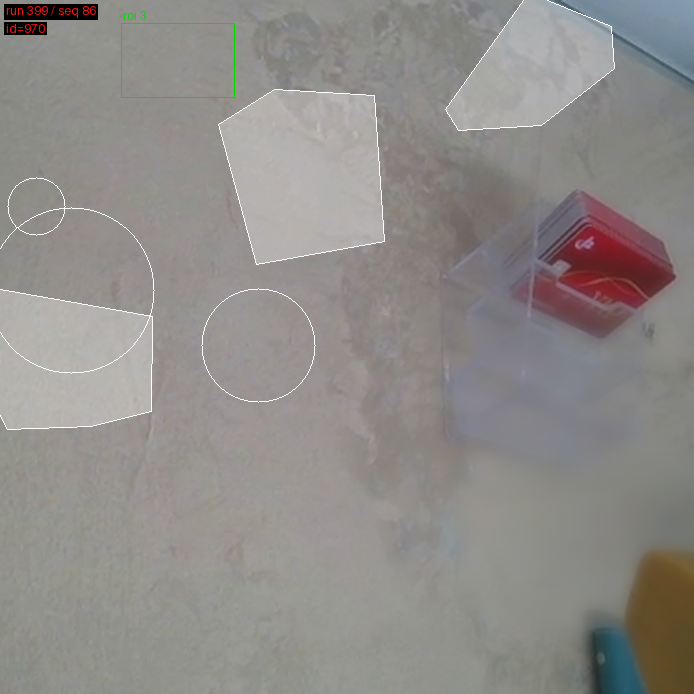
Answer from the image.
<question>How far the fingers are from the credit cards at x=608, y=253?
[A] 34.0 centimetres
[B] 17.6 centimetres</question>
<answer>[A] 34.0 centimetres</answer>
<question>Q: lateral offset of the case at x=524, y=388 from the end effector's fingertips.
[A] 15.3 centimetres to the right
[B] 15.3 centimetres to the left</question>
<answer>[A] 15.3 centimetres to the right</answer>
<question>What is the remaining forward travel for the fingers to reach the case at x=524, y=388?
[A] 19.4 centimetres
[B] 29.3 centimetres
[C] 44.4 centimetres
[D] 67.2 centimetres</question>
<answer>[B] 29.3 centimetres</answer>
